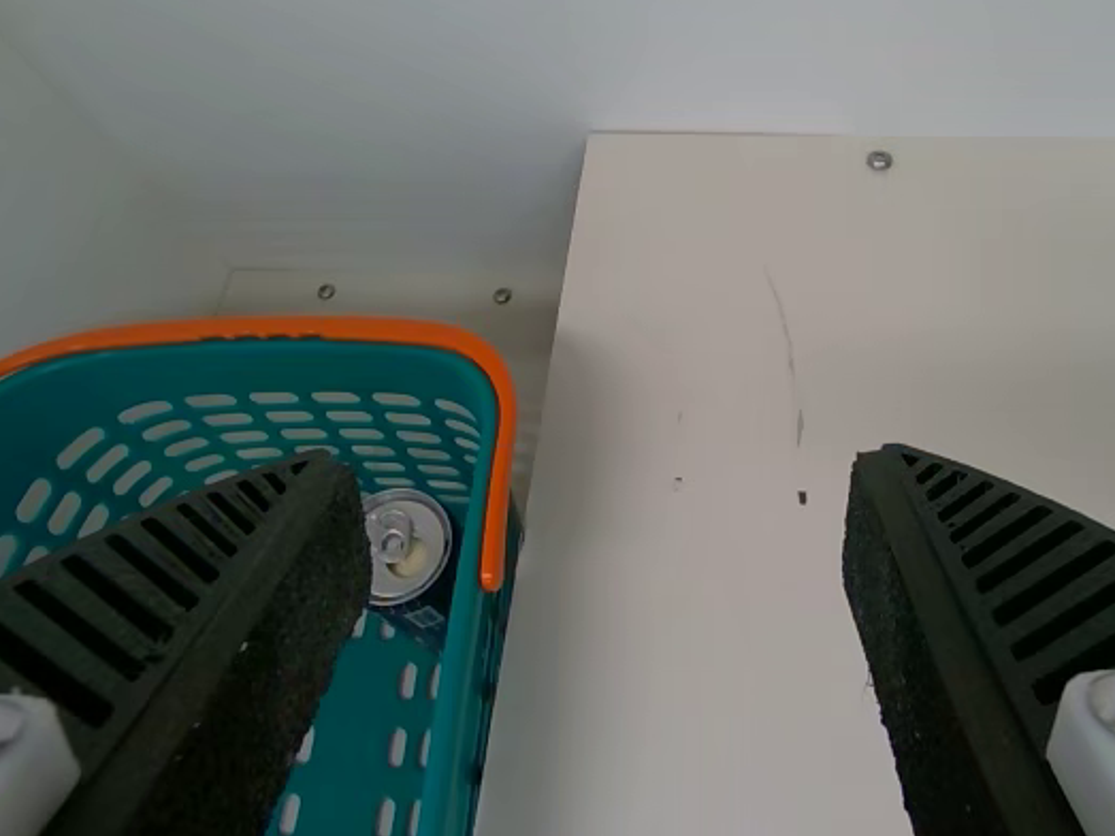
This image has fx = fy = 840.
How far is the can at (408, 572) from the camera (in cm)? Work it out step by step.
Real size ≈ 6.6 cm
Endpoints: (408, 489), (408, 632)
Apparent size = 632 - 489 = 143 px
Depth = focal length * real size / apparent size = 840 * 6.6 / 143 = 38.8 cm
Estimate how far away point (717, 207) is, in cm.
46.0
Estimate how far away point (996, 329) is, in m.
0.415
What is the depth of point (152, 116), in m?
0.504
